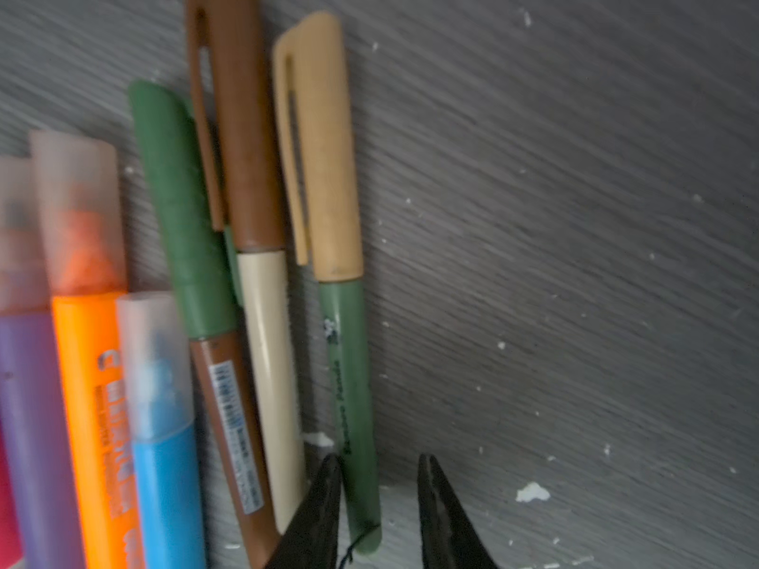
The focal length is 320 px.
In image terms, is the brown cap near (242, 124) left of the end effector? yep
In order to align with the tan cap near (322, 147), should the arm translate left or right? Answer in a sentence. To reach the tan cap near (322, 147), the hand has to go left.
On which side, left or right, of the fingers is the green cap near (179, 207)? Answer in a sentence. Horizontally, the green cap near (179, 207) is offset from the gripper to the left.
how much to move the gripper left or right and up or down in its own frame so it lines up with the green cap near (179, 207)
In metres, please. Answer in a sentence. The sideways and vertical offset from the gripper's axis to the green cap near (179, 207) is 0.048 meters to the left and 0.069 meters up.
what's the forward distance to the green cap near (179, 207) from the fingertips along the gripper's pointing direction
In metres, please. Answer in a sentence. The along-axis distance from the fingertips to the green cap near (179, 207) works out to 0.016 meters.
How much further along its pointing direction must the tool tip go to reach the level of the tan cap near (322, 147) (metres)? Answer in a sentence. In the gripper's forward direction, the gap from the tips to the tan cap near (322, 147) measures 0.020 meters.
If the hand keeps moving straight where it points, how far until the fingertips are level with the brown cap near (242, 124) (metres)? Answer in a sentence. Counting only the direction the gripper points, the brown cap near (242, 124) is ahead of the jaw tips by 0.021 meters.
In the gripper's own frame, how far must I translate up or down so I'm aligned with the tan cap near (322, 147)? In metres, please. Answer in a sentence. The gripper's vertical error to the tan cap near (322, 147), expressed in its own frame, is 0.081 meters up.
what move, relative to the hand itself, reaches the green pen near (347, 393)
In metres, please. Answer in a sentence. The end effector reaches the green pen near (347, 393) with its fingertips after moving 0.008 meters to the left, 0.025 meters up and 0.003 meters forward.
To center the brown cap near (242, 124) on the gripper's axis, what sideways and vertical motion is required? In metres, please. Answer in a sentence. The in-plane displacement from the gripper axis to the brown cap near (242, 124) amounts to 0.031 meters to the left and 0.086 meters up.
